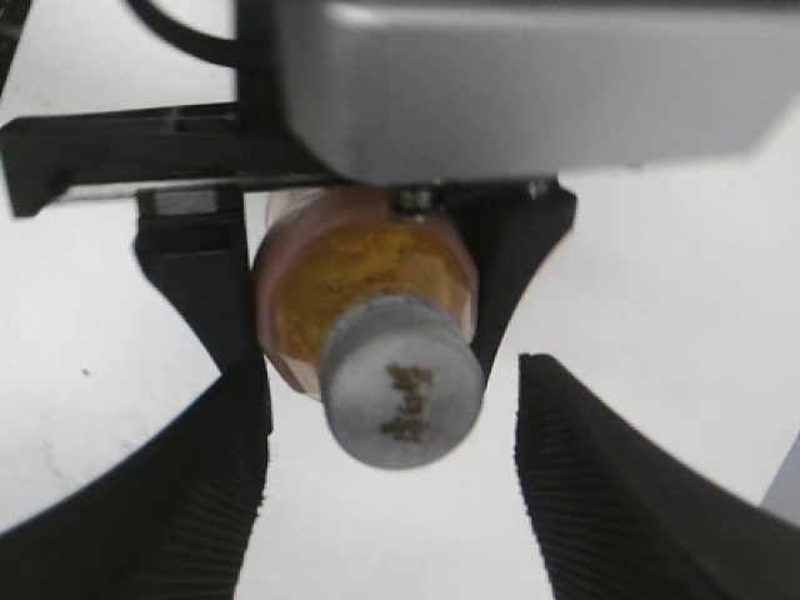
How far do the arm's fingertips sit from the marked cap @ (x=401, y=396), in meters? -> Roughly 0.009 m.
